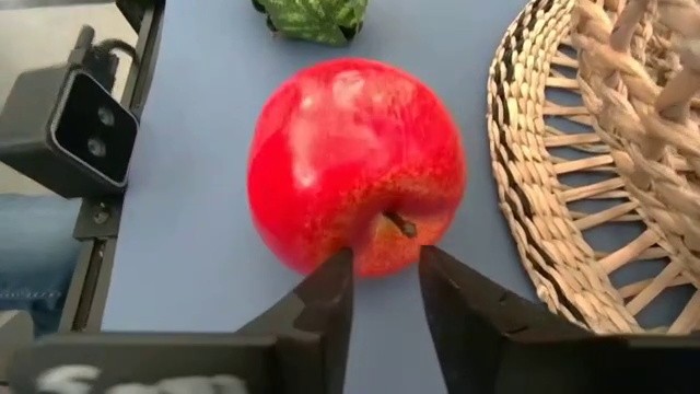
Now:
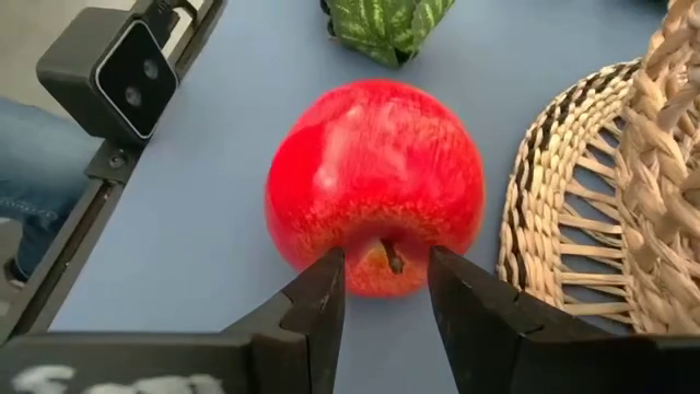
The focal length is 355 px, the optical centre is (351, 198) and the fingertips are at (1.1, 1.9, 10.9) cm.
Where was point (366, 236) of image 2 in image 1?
[369, 218]
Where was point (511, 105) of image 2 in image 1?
[463, 50]
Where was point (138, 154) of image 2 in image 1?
[120, 204]
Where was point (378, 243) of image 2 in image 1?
[383, 218]
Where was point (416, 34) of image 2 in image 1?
[355, 5]
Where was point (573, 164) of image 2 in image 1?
[543, 87]
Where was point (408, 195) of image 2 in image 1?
[390, 161]
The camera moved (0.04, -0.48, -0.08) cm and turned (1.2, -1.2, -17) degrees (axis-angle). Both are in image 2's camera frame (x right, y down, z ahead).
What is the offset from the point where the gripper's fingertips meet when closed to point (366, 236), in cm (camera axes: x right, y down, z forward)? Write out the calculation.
In image 1: (369, 218)
Lens distortion: small
With the camera's turn undone = (369, 218) rotated by (-1.2, 1.2, 17) degrees = (369, 231)
Parallax in y = 231 - 236 = -5 px, too small to triangulate
Depth by eye ≈ 11.2 cm
Right of the camera = (x - centre x) * depth / focal length = (366 - 351) * 11.2 / 355 = 0.5 cm
Down from the camera = (y - centre y) * depth / focal length = (236 - 198) * 11.2 / 355 = 1.2 cm
From the fingertips = (right, down, depth) - fingertips = (0.5, 1.2, 11.2) - (1.1, 1.9, 10.9) = (-0.6, -0.7, 0.3) cm
Between the fingers? yes
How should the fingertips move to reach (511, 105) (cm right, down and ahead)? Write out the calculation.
In image 1: (463, 50)
Lens distortion: small
With the camera's turn undone = (463, 50) rotated by (-1.2, 1.2, 17) degrees = (508, 98)
Parallax in y = 98 - 105 = -7 px, too small to triangulate
Depth by eye ≈ 21.6 cm
Right of the camera = (x - centre x) * depth / focal length = (511 - 351) * 21.6 / 355 = 9.7 cm
Down from the camera = (y - centre y) * depth / focal length = (105 - 198) * 21.6 / 355 = -5.7 cm
From the fingertips = (right, down, depth) - fingertips = (9.7, -5.7, 21.6) - (1.1, 1.9, 10.9) = (8.6, -7.6, 10.7) cm
Between the fingers? no
